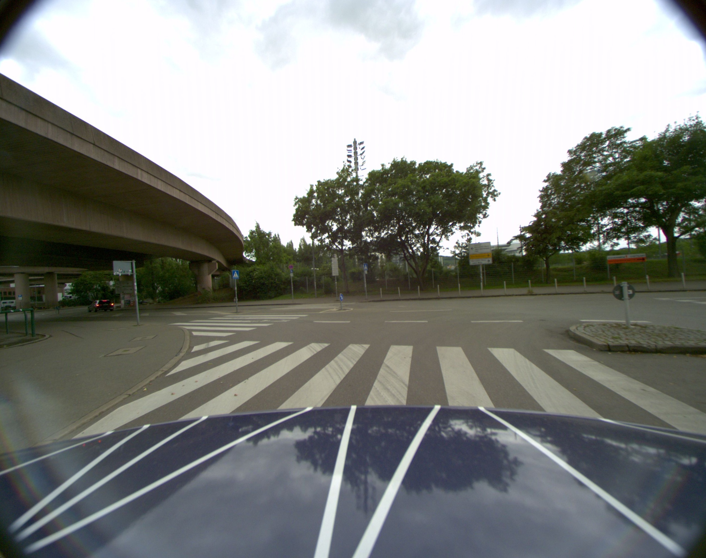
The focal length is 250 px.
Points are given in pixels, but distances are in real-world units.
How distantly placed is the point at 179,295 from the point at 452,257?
173 ft

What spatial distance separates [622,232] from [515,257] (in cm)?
810

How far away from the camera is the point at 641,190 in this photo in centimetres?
1685

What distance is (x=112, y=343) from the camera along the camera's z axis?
25.2ft

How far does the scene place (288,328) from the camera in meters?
9.43

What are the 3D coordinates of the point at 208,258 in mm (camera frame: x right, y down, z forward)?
(-21602, -3378, 36688)

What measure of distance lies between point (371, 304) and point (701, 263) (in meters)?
31.2

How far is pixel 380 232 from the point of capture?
29766 millimetres

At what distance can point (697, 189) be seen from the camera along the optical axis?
15.9m

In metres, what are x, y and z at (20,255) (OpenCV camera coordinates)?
(-28.35, -2.22, 21.02)

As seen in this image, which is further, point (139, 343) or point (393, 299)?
point (393, 299)

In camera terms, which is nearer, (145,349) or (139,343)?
(145,349)

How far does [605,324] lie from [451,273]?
60.9 feet

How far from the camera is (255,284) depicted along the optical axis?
107ft

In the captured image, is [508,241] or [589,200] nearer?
[589,200]

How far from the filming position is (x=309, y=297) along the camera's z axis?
29.0 metres

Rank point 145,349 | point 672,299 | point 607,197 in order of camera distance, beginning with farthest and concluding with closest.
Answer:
point 607,197 > point 672,299 > point 145,349

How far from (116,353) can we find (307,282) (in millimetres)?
24539

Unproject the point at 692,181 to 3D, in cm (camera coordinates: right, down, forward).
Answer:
(2210, -655, 1621)

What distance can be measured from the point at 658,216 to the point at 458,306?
1901 centimetres

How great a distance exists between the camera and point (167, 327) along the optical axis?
1158 cm

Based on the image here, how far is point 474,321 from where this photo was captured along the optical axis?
30.2 feet

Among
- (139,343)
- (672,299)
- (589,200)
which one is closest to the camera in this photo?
(139,343)
